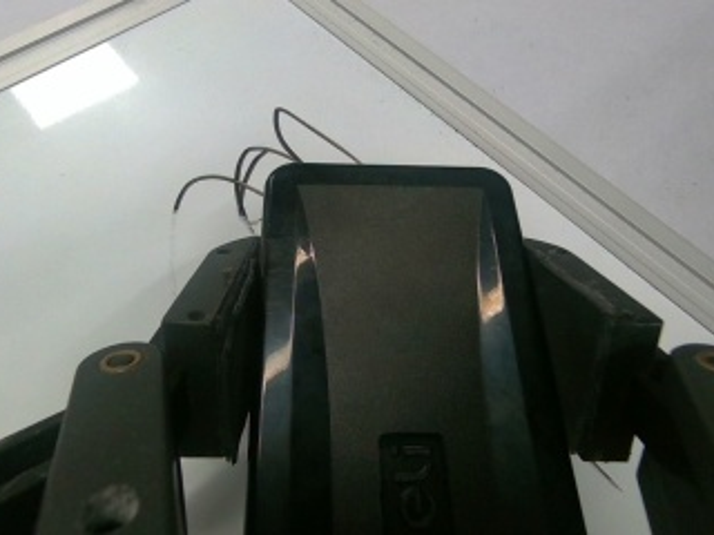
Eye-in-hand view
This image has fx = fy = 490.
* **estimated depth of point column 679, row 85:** 17.5 centimeters
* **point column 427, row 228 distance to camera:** 8.5 centimeters
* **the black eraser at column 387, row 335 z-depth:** 7.6 centimeters
